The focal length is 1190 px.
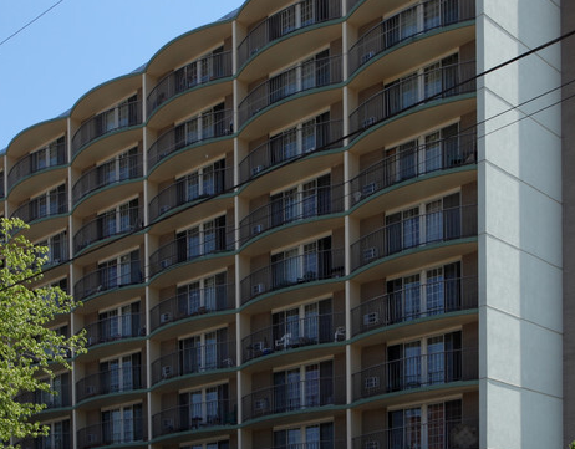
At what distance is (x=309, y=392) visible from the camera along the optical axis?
4505 cm

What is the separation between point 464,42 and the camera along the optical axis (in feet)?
132

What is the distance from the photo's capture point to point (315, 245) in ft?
151

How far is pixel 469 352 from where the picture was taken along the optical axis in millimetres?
38554

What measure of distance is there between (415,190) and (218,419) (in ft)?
47.1

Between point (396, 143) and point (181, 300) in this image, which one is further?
point (181, 300)

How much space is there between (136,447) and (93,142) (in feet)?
48.3

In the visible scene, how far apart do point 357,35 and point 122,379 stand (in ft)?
69.2

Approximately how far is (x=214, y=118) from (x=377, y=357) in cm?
1472

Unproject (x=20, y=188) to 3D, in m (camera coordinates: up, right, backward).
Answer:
(1.94, -14.30, -63.02)

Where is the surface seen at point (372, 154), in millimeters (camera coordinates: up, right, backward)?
(2562, 3119, -43876)

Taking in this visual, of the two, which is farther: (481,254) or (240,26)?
(240,26)

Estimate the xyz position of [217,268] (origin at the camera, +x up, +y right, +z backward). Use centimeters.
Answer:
(-185, -299, -5035)

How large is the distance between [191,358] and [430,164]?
16123 millimetres

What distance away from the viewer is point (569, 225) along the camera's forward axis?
1670 inches

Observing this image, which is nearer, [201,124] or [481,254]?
[481,254]

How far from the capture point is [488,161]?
126ft

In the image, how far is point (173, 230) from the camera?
53.8 metres

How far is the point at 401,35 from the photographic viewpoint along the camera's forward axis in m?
42.7

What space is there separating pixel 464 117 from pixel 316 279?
8921 millimetres

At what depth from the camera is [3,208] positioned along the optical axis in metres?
65.4
